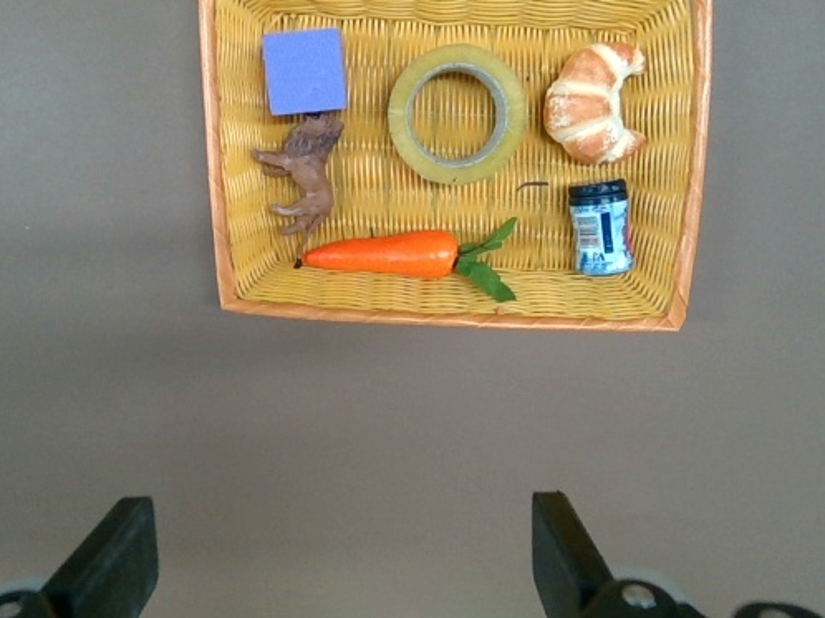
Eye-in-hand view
### Assuming the lens faces north, is the carrot east or west of the croissant? Format: JSON
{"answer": "west"}

### Does the carrot sit sideways between the croissant and the image's right edge? Format: JSON
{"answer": "no"}

### If a waterline drawn on the image rose steadily from its bottom edge, which of the croissant or the carrot would it reach last? Format: JSON
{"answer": "the croissant"}

### Reading the photo row by row from the top, which of the croissant or the carrot would you reach first? Format: JSON
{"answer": "the croissant"}

